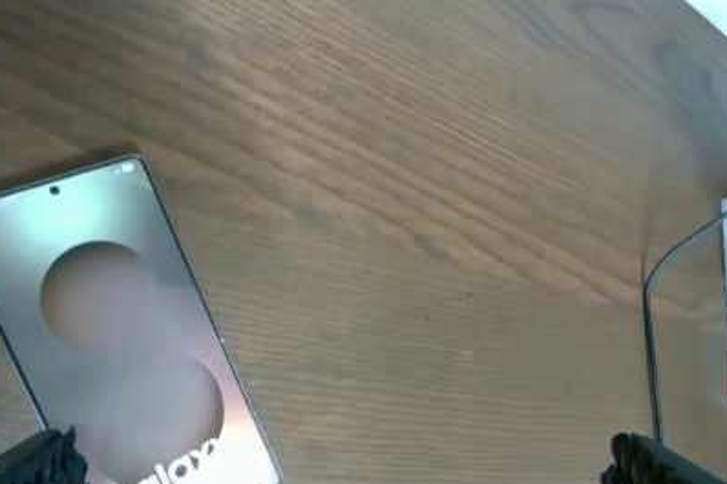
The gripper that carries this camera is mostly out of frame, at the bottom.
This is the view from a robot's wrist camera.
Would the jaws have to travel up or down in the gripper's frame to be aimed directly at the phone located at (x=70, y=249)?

It's down in the gripper's frame.

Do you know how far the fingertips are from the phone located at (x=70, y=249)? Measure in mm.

Distance is 185 millimeters.

